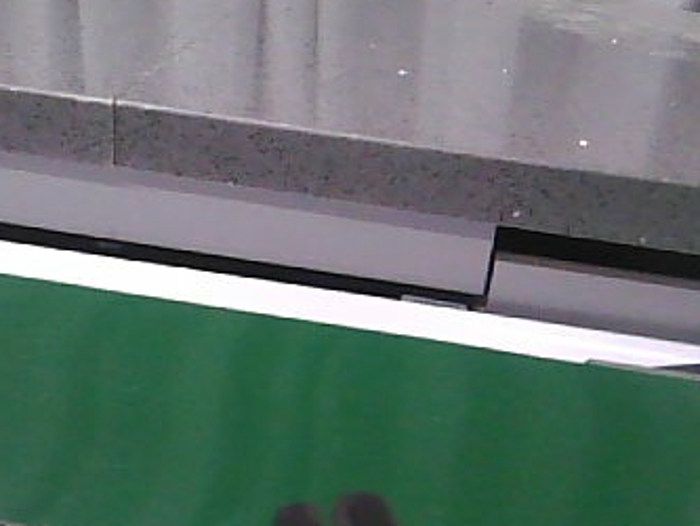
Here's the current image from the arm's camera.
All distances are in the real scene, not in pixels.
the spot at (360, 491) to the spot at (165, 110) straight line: 31 cm
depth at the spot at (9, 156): 59 cm
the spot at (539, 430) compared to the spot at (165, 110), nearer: the spot at (539, 430)
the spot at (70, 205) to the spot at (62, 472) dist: 32 cm
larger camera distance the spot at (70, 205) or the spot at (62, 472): the spot at (70, 205)
